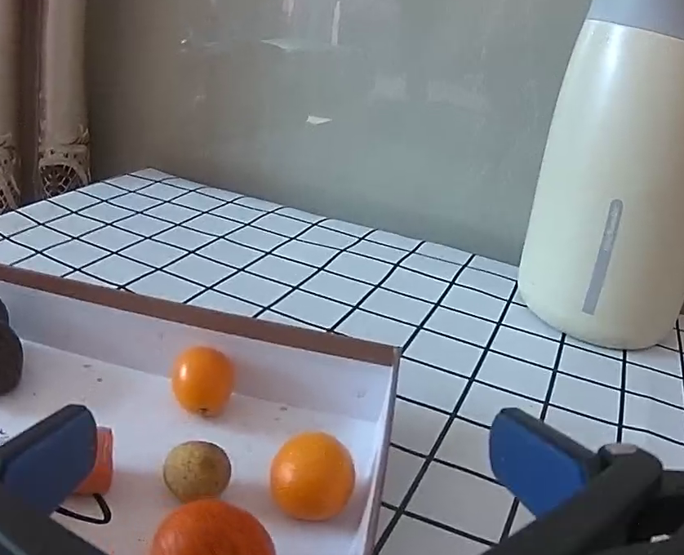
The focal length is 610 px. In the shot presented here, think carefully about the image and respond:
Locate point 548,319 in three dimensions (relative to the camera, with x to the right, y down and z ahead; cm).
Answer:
(15.0, 3.0, 42.4)

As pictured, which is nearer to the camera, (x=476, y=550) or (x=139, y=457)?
(x=476, y=550)

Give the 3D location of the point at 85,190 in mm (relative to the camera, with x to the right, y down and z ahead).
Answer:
(-261, -89, 579)

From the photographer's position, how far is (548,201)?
41.4 cm

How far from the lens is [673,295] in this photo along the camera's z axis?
391mm

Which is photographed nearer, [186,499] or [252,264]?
[186,499]

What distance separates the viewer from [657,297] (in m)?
0.38

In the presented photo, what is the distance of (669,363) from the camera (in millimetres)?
394

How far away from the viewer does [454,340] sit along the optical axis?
398mm

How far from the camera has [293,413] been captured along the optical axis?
299 mm

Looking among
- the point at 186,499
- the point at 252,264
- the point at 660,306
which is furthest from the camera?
the point at 252,264

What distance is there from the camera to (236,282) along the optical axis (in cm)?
43.8

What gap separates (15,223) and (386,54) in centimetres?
37.1

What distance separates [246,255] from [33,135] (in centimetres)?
36.3

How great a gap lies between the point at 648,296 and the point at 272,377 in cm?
26.3

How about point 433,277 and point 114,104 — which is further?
point 114,104

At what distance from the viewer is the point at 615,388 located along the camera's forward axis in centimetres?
36.0

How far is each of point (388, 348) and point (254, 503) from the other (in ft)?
0.32

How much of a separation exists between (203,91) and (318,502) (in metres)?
0.52

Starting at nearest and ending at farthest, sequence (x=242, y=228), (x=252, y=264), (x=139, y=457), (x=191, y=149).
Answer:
(x=139, y=457) < (x=252, y=264) < (x=242, y=228) < (x=191, y=149)

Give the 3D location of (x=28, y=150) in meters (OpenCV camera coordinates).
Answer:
(-0.373, -0.152, 0.646)

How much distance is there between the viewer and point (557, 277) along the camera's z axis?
40.9 cm

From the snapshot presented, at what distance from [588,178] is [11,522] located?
1.266ft
